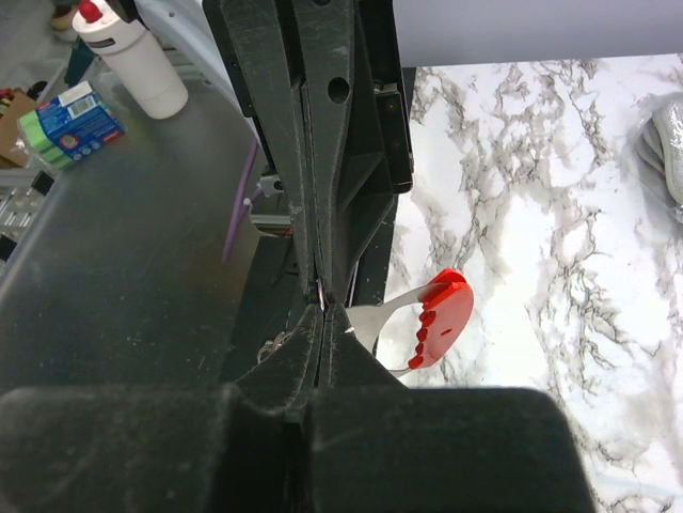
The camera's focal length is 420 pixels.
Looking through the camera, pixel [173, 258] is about 0.534 m away.
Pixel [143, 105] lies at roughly 0.650 m from the camera.
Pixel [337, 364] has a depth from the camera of 0.090 m.
